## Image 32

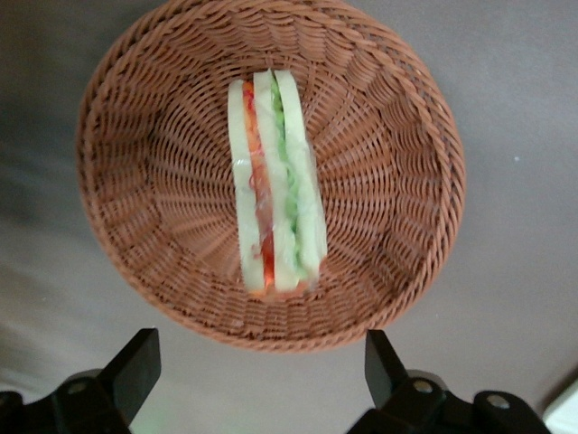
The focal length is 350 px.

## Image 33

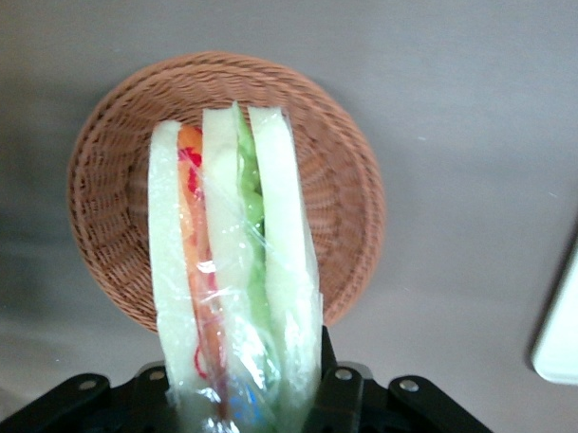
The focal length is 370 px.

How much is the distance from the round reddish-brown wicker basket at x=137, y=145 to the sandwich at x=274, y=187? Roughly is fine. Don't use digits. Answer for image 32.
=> fifteen centimetres
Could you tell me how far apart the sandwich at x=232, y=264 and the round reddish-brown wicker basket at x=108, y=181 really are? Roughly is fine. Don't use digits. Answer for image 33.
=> thirty centimetres
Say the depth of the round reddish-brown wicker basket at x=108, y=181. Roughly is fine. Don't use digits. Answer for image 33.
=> thirty-six centimetres
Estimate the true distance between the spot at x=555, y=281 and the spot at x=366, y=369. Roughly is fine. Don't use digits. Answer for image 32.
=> twenty-eight centimetres
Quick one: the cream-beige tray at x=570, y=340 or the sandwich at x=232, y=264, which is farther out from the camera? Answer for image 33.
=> the cream-beige tray
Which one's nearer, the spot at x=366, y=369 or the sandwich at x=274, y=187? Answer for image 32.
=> the spot at x=366, y=369
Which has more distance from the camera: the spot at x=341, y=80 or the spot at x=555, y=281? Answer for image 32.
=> the spot at x=555, y=281
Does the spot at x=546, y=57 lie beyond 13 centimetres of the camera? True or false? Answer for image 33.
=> true
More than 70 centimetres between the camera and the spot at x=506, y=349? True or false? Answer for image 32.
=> false
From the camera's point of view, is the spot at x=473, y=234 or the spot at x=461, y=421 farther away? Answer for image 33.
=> the spot at x=473, y=234
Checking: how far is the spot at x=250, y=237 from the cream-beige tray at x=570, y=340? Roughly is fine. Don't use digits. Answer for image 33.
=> forty-nine centimetres
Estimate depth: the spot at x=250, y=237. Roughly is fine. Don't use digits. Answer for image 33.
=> eleven centimetres
